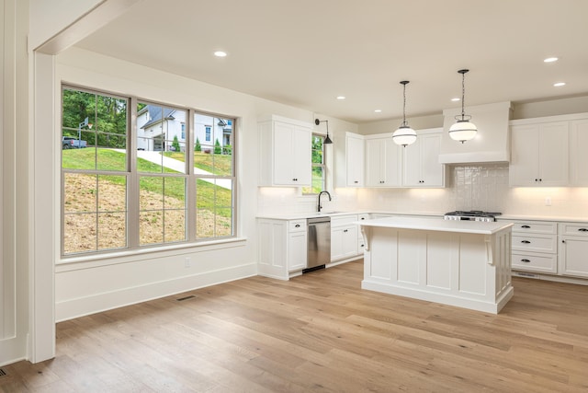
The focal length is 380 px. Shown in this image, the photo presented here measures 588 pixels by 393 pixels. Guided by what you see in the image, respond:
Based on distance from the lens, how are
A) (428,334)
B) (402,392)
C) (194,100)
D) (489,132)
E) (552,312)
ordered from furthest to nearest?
(489,132), (194,100), (552,312), (428,334), (402,392)

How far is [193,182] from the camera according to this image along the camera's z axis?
4.95 meters

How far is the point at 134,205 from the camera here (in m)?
4.32

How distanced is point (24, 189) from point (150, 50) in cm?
187

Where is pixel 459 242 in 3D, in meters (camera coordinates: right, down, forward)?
(1.81, 0.50, 4.14)

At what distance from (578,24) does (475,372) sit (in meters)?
3.00

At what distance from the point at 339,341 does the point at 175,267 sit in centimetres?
239

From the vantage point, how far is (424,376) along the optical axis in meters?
2.55

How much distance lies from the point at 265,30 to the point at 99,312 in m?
3.21

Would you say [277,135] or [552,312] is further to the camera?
[277,135]

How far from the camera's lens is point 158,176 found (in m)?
4.57

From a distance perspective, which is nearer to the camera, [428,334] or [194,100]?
[428,334]

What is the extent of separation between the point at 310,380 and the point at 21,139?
2.70m

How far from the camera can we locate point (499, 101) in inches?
233

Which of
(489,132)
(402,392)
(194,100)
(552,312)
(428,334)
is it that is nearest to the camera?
(402,392)

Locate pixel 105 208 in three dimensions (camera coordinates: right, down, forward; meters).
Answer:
(-2.05, 0.13, 4.11)

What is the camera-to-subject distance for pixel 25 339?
281 cm

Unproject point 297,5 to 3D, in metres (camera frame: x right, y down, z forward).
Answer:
(0.02, -1.48, 2.93)

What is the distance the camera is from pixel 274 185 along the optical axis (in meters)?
5.66

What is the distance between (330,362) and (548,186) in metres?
4.78

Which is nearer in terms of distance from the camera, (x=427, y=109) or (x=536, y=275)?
(x=536, y=275)

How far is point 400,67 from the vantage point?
439cm

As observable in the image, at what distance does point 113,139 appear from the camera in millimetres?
4156
